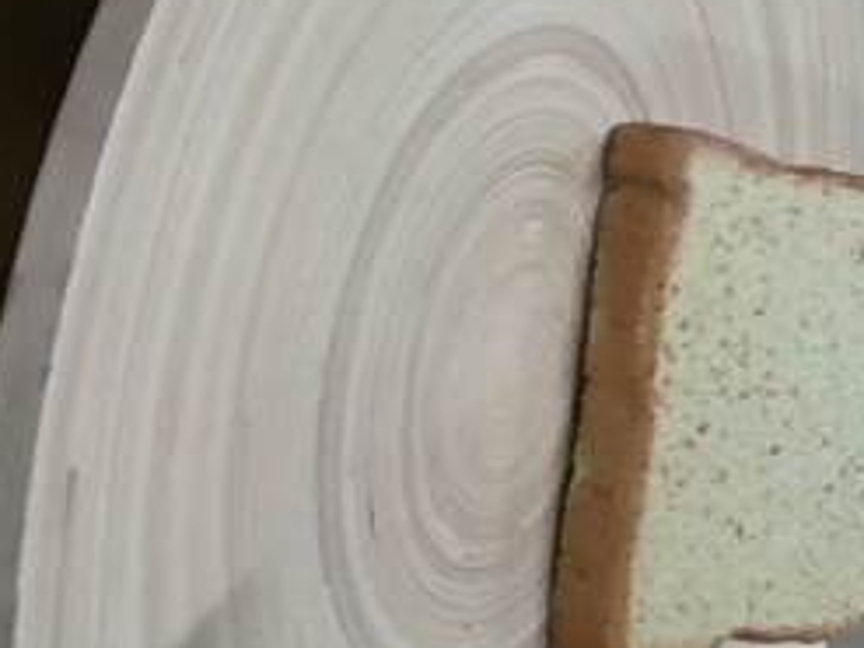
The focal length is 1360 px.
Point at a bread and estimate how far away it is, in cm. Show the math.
Location: (781, 341)
Opposite edges: (746, 637), (804, 168)
Span in pixels = √((804 − 746)² + (637 − 168)²) = 473 px
Physical span ≈ 10.5 cm
Depth = focal length × physical span / span in pixels = 1360 × 10.5 / 473 = 30.2 cm
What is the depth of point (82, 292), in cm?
12.9
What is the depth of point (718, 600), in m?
0.293
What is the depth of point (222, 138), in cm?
16.3
